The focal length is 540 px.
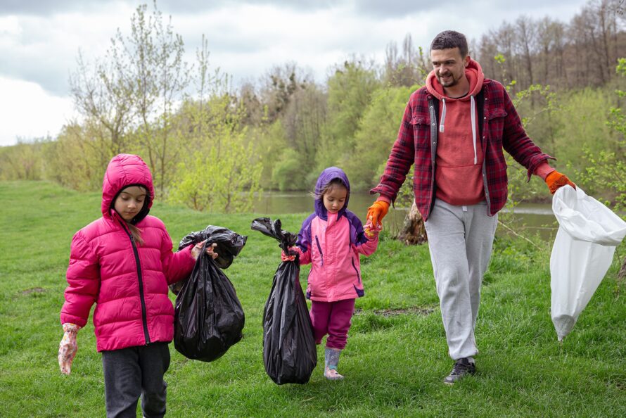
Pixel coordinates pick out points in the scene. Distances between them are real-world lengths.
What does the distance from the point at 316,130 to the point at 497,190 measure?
43.4 metres

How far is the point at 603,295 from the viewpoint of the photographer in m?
4.70

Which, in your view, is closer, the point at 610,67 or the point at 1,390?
the point at 1,390

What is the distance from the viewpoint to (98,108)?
71.1ft

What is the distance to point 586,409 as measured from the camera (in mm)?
3088

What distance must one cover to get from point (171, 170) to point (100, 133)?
4581mm

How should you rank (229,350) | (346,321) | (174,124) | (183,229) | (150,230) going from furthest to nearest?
(174,124) > (183,229) > (229,350) > (346,321) > (150,230)

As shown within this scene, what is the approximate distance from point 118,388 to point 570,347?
318cm

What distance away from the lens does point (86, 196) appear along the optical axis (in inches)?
859

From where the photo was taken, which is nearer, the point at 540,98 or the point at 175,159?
the point at 175,159

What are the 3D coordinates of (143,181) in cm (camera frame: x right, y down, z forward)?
(-92, -15, 290)

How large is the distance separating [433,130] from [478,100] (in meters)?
0.35

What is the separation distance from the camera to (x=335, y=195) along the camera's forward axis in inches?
146

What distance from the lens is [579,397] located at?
326cm

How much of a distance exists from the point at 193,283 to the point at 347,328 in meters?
1.18

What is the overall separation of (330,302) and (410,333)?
118cm

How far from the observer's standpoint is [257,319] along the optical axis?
5594 mm

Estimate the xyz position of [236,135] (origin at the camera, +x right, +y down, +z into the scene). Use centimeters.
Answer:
(-259, -249, 1817)

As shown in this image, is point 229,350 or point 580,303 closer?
point 580,303

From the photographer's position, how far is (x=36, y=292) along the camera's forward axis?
742cm

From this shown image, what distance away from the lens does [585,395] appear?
3.28 meters

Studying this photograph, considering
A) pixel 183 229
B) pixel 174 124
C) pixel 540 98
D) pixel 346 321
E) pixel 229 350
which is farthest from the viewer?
pixel 540 98

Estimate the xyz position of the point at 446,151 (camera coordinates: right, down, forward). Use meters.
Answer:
(0.89, -0.38, 3.57)
